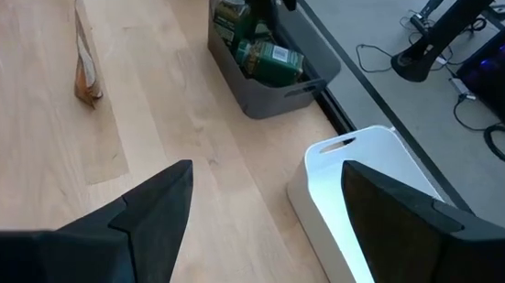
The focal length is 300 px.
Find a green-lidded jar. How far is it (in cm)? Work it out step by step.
Location: (270, 63)
Edges: (237, 51), (299, 75)
Size in pixels = sqrt((299 - 237)^2 + (75 - 51)^2) = 66 px
Actual size ≈ 10.1 cm
Depth = focal length * actual size / size in pixels = 300 * 10.1 / 66 = 45.9 cm
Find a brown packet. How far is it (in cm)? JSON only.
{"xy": [87, 87], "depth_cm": 35.0}
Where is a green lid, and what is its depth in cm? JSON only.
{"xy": [244, 46], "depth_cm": 44.9}
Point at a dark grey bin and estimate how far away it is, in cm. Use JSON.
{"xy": [265, 101], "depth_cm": 40.1}
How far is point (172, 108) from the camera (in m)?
0.412
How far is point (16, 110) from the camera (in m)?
0.359
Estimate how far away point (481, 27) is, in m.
2.563
